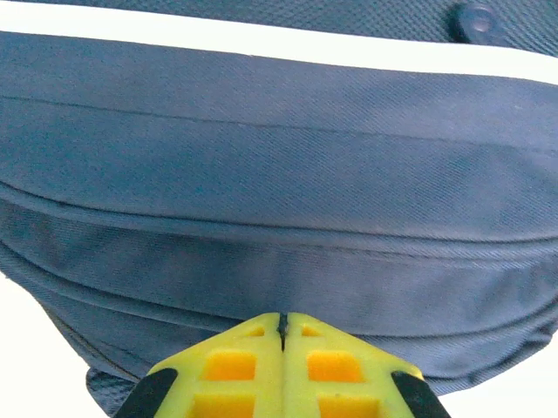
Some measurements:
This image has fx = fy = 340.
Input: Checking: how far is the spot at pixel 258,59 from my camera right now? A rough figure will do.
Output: 10 cm, roughly.
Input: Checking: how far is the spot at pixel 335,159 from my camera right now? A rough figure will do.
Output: 10 cm, roughly.
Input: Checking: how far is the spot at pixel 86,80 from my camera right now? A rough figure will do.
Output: 10 cm, roughly.
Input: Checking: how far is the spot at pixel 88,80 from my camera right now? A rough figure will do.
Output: 10 cm, roughly.
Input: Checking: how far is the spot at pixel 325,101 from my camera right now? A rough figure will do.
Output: 10 cm, roughly.
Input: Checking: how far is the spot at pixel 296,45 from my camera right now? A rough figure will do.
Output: 10 cm, roughly.
